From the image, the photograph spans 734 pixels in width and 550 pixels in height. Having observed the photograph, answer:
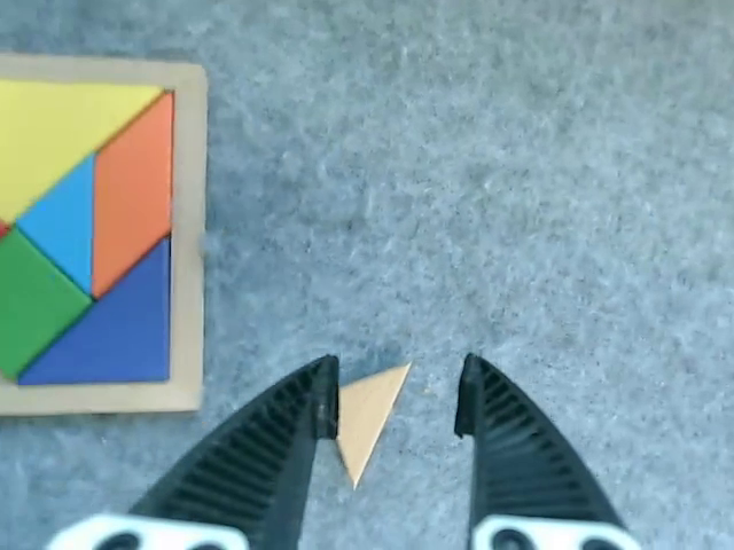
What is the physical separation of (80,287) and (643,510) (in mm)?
223

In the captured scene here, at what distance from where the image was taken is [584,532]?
0.077 m

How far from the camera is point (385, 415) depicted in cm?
19.2

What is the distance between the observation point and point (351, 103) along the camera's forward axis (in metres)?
0.200

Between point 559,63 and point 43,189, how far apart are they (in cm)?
19.9

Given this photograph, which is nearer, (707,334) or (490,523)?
(490,523)

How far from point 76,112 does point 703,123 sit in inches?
9.64

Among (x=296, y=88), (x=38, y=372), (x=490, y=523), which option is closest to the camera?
(x=490, y=523)

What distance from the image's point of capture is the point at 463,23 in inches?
8.24

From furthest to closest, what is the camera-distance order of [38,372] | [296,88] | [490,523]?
[296,88] > [38,372] > [490,523]

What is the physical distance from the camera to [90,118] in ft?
0.584

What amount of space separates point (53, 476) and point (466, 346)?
0.152 meters

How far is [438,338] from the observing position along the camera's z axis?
0.197m

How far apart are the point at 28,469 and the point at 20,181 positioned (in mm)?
97

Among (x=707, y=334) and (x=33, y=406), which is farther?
(x=707, y=334)

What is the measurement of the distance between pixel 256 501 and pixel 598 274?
16.8 centimetres

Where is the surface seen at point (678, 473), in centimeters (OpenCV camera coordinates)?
(11.8, 7.9, 20.6)

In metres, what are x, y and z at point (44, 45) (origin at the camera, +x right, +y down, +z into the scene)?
(-0.122, -0.083, 0.186)

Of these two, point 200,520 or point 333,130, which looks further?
point 333,130

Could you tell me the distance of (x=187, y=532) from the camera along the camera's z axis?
7.5cm

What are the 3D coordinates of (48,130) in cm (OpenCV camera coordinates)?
(-11.3, -4.9, 17.6)

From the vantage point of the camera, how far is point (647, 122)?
217 millimetres

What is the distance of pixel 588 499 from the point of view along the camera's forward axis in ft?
0.274
